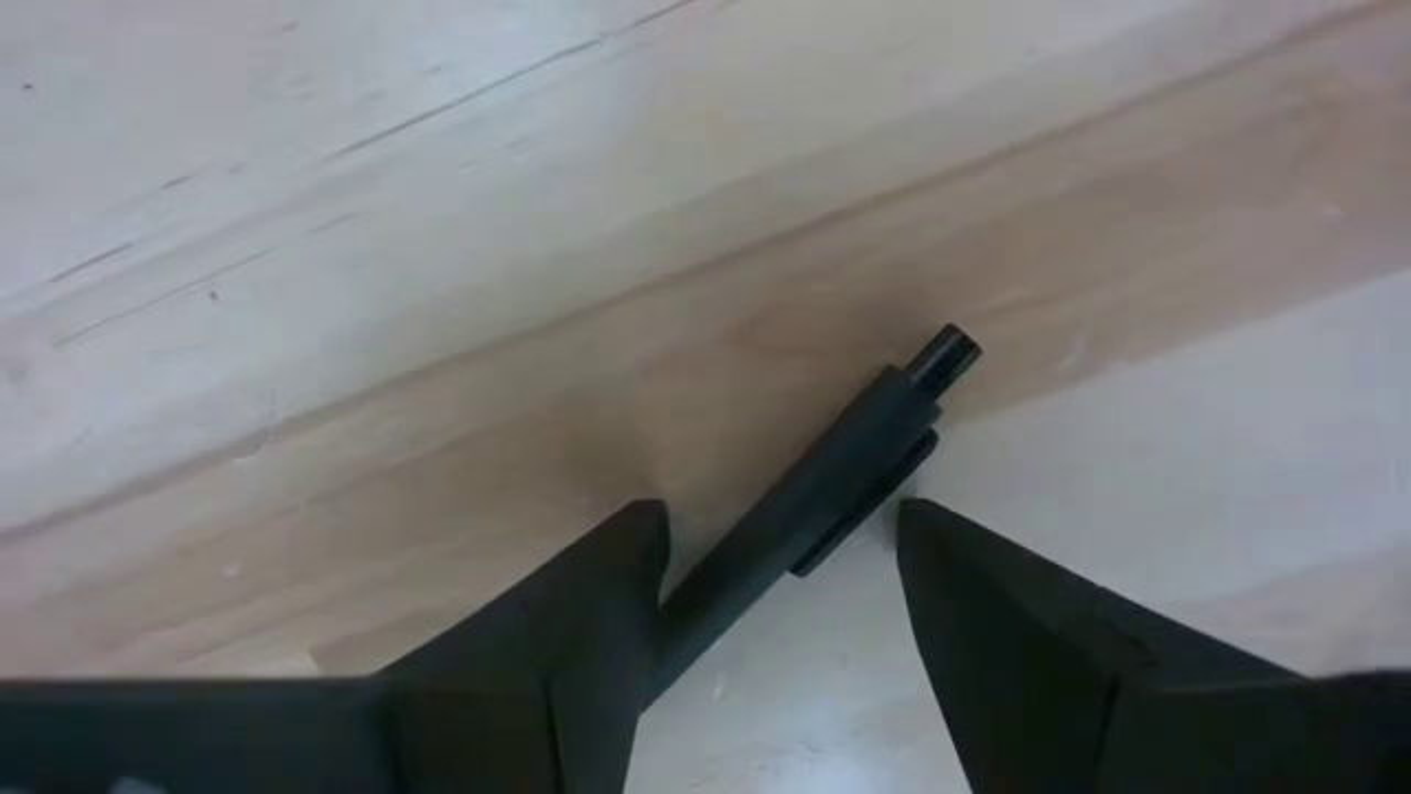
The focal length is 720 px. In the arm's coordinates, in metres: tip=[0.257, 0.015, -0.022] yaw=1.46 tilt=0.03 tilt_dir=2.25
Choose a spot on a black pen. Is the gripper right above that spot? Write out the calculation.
Black pen: pixel (849, 486)
Where the gripper would land: (779, 522)
Offset right in the picture ~ 0.008 m
Offset up in the picture ~ 0.010 m
Picture right, in the arm's axes = (cos(yaw), sin(yaw)) = (cos(1.46), sin(1.46)) = (0.111, 0.994)
Picture up, in the arm's axes = (-sin(yaw), cos(yaw)) = (-0.994, 0.111)
Move = offset right * picture right + offset up * picture up = 0.008 * (0.111, 0.994) + 0.010 * (-0.994, 0.111) = (-0.009, 0.009) m
New position = tip + move = (0.257, 0.015) + (-0.009, 0.009) = (0.248, 0.024) m
Distance to move = sqrt((-0.009)**2 + 0.009**2) = 0.013 m
Lined up (within 0.02 m)? 0.013 < 0.02, so yes
